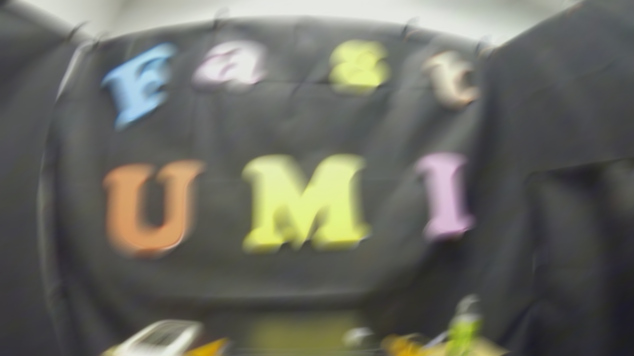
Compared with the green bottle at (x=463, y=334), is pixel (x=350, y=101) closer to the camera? No
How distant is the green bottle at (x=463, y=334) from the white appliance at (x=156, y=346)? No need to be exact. 69 centimeters
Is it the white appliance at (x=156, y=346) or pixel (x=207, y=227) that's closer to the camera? The white appliance at (x=156, y=346)
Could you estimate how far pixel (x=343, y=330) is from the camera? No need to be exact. 52 centimeters
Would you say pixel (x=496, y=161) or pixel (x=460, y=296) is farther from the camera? Pixel (x=496, y=161)
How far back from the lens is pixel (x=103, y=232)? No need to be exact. 77 centimeters
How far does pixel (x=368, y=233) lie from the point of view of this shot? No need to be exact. 90 centimeters
